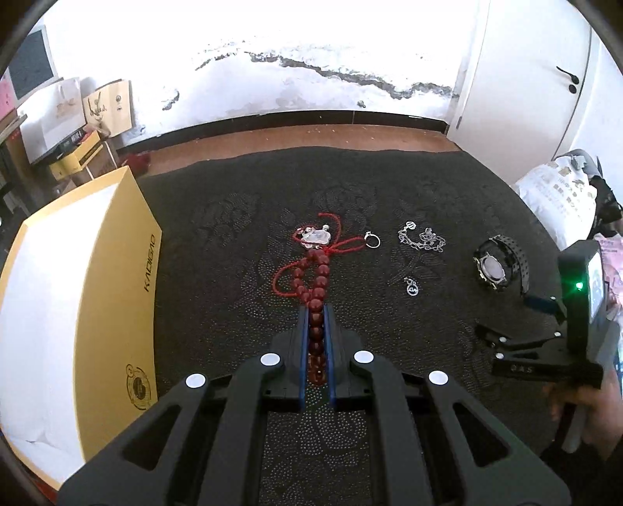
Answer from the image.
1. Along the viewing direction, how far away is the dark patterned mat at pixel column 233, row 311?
~21.6 cm
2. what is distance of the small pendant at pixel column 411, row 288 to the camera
~23.6 cm
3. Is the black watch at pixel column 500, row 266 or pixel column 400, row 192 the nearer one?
the black watch at pixel column 500, row 266
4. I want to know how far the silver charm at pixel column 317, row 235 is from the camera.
~26.4 cm
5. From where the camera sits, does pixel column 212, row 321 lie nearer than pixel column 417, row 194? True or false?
true
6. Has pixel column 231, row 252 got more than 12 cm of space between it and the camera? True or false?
true
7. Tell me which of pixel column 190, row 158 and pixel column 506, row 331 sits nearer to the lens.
pixel column 506, row 331
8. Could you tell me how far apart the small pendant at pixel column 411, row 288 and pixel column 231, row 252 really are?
~20.0 cm
